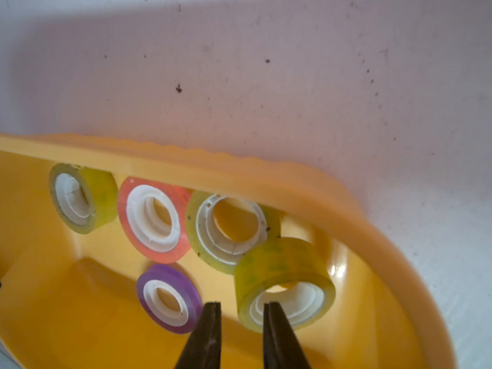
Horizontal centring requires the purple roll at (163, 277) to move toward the right.
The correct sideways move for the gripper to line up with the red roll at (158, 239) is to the left.
